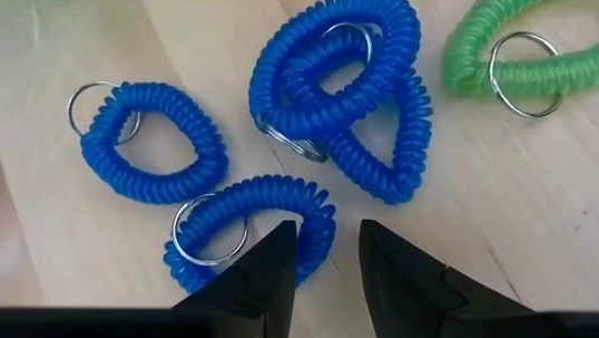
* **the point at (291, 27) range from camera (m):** 0.117
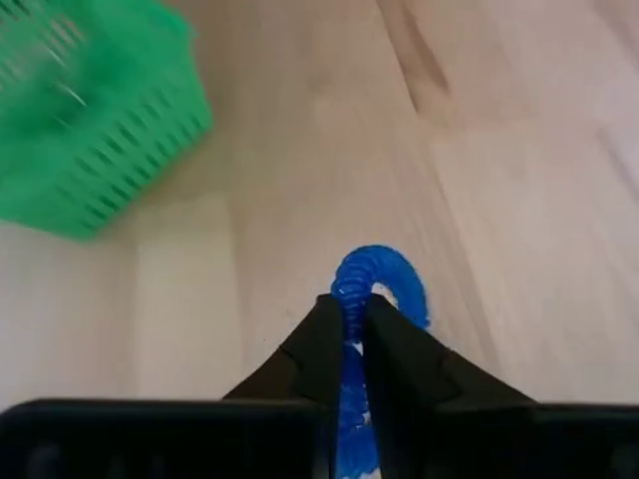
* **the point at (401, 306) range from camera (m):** 0.129
